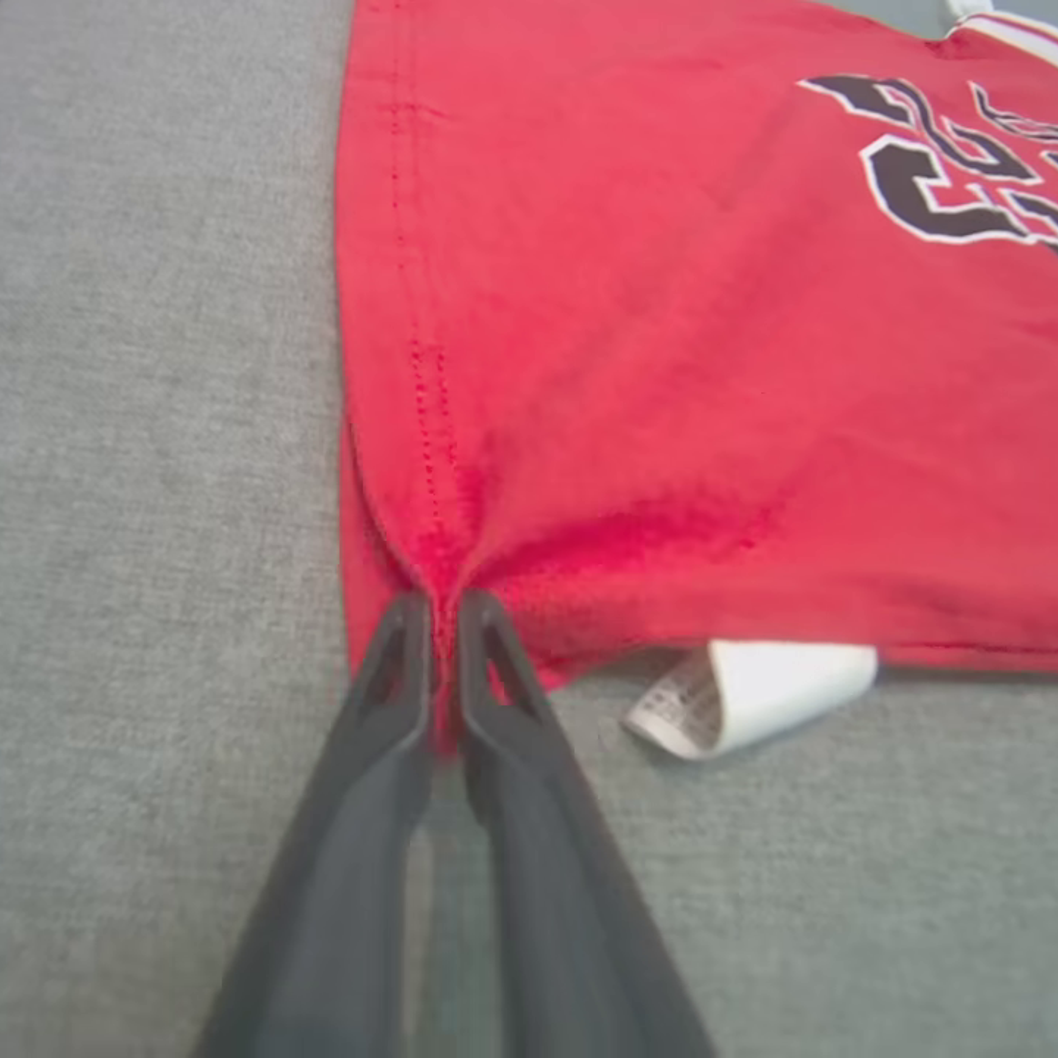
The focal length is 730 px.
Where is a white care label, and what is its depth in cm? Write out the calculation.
Pixel: (751, 691)
Edges: (730, 641), (772, 738)
Size in the image = sqrt((772 - 730)^2 + (738 - 641)^2) = 106 px
Actual size: about 1.5 cm
Depth = focal length * actual size / size in the image = 730 * 1.5 / 106 = 10.3 cm
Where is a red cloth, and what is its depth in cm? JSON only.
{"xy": [457, 531], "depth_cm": 10.9}
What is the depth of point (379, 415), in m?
0.12
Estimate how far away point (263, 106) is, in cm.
17.5
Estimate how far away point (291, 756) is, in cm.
9.6
